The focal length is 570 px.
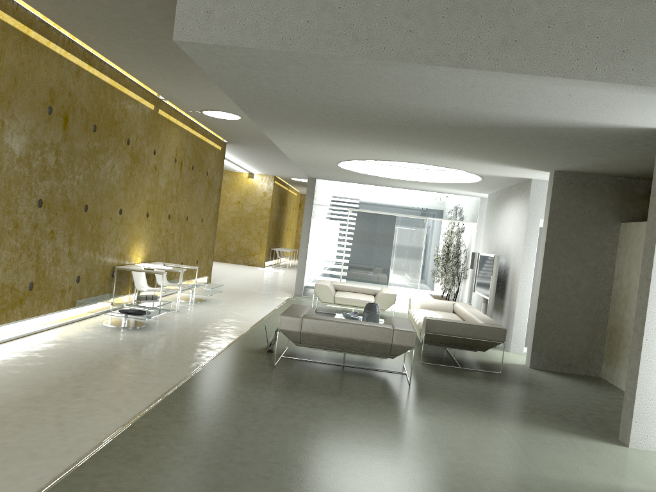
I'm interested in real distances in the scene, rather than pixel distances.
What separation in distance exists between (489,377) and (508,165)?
9.35ft

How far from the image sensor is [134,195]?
27.8 ft

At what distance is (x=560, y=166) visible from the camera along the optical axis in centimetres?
732

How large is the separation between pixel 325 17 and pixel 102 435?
3.17 meters

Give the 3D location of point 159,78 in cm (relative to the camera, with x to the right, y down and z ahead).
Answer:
(-227, -226, 766)

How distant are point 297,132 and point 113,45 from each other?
2.32 m

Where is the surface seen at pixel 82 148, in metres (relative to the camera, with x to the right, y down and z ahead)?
(-2.96, -1.18, 6.85)

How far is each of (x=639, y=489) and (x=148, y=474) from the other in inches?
128

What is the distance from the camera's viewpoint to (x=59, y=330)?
21.7 ft

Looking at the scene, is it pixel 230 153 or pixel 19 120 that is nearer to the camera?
pixel 19 120

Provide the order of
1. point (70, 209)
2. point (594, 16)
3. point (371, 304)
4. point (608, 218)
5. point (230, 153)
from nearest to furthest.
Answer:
point (594, 16), point (70, 209), point (608, 218), point (371, 304), point (230, 153)

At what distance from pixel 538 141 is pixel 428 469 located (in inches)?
143

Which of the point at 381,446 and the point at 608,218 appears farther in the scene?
the point at 608,218

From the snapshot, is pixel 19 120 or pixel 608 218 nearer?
pixel 19 120

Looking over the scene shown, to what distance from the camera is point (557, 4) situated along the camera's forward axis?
3757mm

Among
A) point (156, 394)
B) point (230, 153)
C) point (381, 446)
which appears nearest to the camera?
point (381, 446)

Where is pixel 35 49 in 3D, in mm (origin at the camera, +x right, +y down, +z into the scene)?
(-2938, -1972, 5707)

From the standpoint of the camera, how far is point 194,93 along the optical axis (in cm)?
836

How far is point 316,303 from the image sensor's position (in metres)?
11.9

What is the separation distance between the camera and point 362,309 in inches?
400

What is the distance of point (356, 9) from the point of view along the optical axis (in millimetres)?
3848

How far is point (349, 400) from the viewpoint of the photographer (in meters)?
5.22

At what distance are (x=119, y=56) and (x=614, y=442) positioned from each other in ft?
21.7
